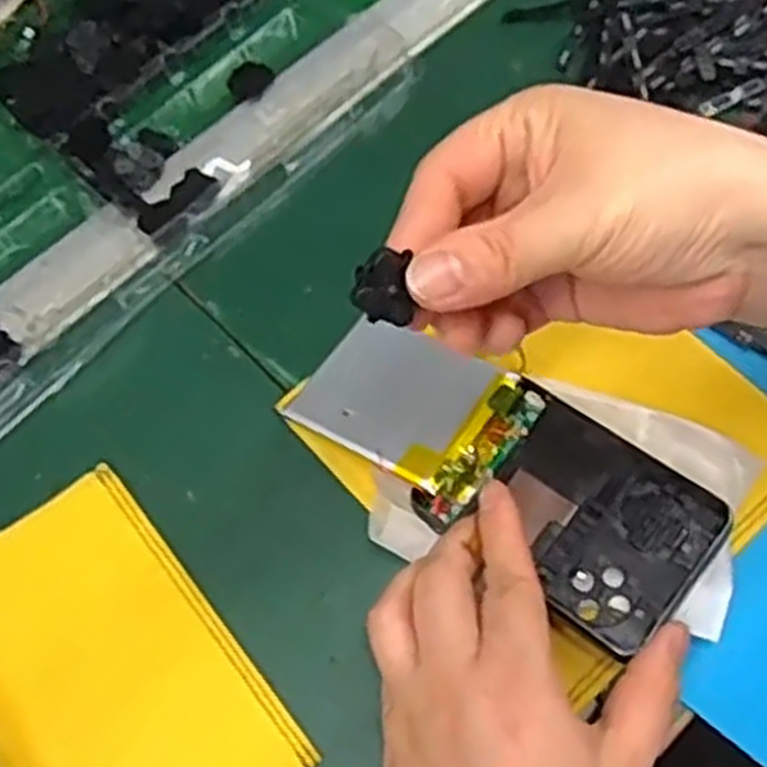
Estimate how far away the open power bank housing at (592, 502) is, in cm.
37.6
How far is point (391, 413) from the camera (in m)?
0.396
